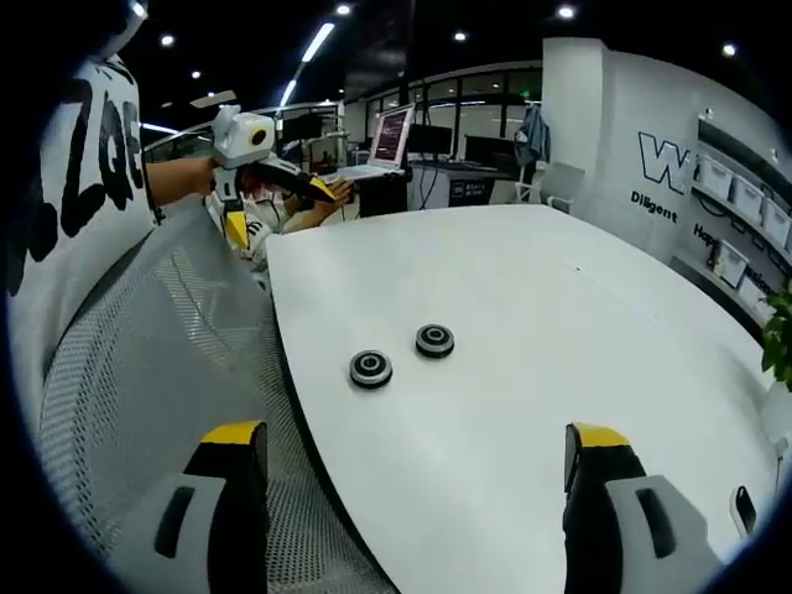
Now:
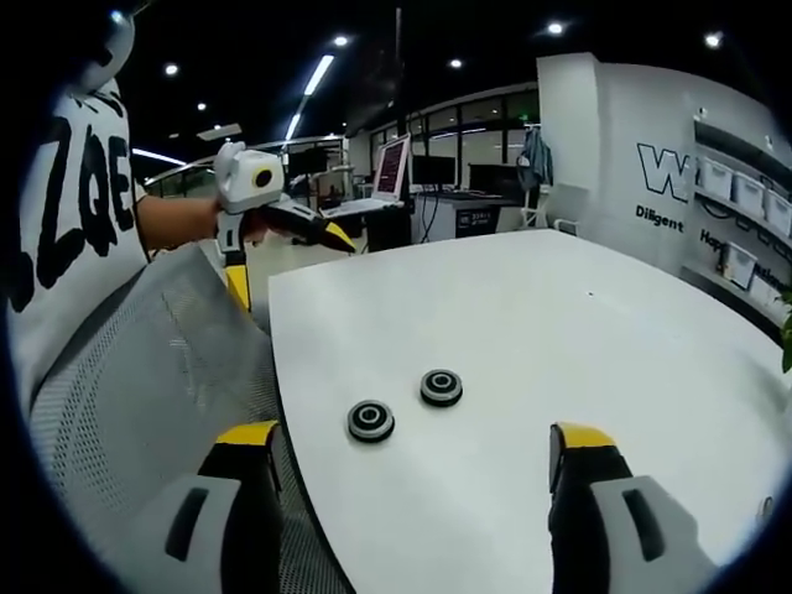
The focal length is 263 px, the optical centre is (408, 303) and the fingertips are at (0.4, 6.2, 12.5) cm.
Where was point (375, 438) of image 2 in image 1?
[374, 383]
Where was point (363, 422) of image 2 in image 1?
[364, 369]
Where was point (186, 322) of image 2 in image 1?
[196, 280]
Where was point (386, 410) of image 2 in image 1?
[385, 359]
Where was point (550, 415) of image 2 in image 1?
[542, 386]
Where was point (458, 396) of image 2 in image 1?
[450, 348]
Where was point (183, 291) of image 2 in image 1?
[192, 251]
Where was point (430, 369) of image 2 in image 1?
[424, 323]
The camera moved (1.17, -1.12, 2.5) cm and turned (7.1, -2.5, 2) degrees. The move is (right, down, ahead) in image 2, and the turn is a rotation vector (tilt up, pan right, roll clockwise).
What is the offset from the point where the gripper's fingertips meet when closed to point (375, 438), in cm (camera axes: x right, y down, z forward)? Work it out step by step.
Same point in image 1: (374, 383)
Lens distortion: too large to triangulate
Depth ~ 20.9 cm
Right of the camera ~ -2.9 cm
Down from the camera ~ 11.9 cm
Offset = (right, down, depth) - fingertips = (-2.9, 11.9, 20.9) - (0.4, 6.2, 12.5) = (-3.3, 5.7, 8.4) cm
Between the fingers? no
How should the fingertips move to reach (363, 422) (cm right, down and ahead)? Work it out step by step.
Same point in image 1: (364, 369)
Lens distortion: too large to triangulate
Depth ~ 21.6 cm
Right of the camera ~ -4.0 cm
Down from the camera ~ 10.7 cm
Offset = (right, down, depth) - fingertips = (-4.0, 10.7, 21.6) - (0.4, 6.2, 12.5) = (-4.4, 4.5, 9.1) cm
Between the fingers? no
